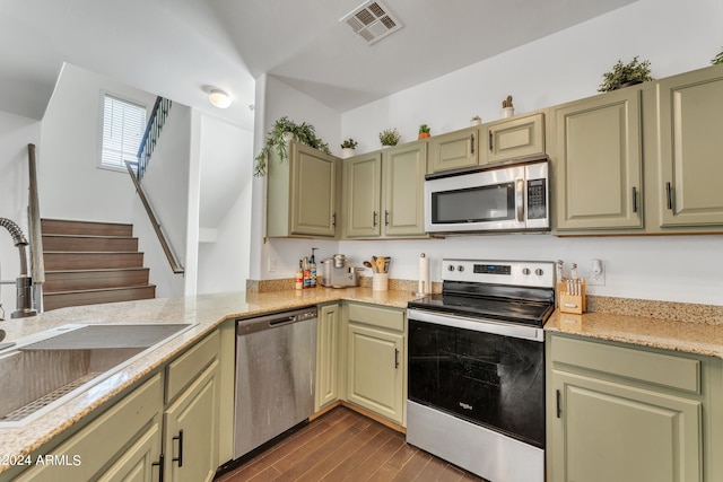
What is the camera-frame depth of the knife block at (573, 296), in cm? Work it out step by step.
Edge pixels: (571, 279), (571, 314)
Actual size parallel to the image plane: about 21.3 cm
Apparent size = 314 - 279 = 35 px
Focal length: about 300 px
Depth = focal length * actual size / apparent size = 300 * 21.3 / 35 = 182.6 cm
